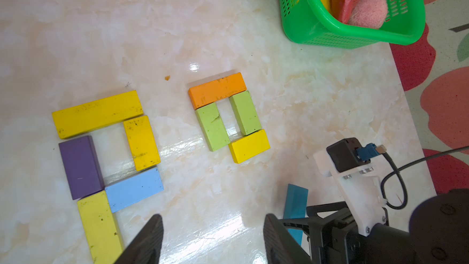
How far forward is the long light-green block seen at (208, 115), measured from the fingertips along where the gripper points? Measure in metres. roughly 0.167 metres
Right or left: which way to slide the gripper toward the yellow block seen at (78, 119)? left
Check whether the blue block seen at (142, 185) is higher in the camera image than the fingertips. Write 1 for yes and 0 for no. 1
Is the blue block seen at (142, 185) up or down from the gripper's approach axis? down
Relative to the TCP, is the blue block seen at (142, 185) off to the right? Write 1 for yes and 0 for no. 0
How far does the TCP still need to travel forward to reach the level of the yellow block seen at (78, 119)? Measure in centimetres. roughly 11.9 centimetres
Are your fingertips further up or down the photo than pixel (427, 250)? up
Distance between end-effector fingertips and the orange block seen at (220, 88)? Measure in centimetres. roughly 19.5 centimetres
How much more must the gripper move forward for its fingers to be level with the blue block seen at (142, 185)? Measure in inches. roughly 3.8 inches
